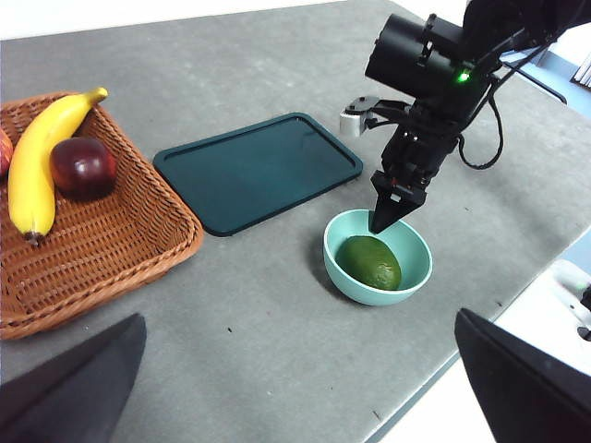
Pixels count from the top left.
(1) To reach the dark red apple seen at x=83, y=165, which vertical direction in the picture must the wicker basket seen at x=107, y=246 travel?
Solution: up
(2) In this photo, is the bowl seen at x=404, y=242 on the right or the left side of the gripper?
Solution: right
(3) Getting the bowl seen at x=404, y=242 to the yellow banana means moving it which way on screen, right or left?
Solution: left
(4) For horizontal centring in the photo, must the wicker basket seen at x=107, y=246 travel left or right?
Solution: right
(5) Which direction, right or left, would a robot push the bowl seen at x=404, y=242 to get it to the dark red apple?
Solution: left
(6) With a forward move of 21 in, do the fingertips end up beyond where they'd be level with the dark red apple? Answer yes or no.
Solution: yes
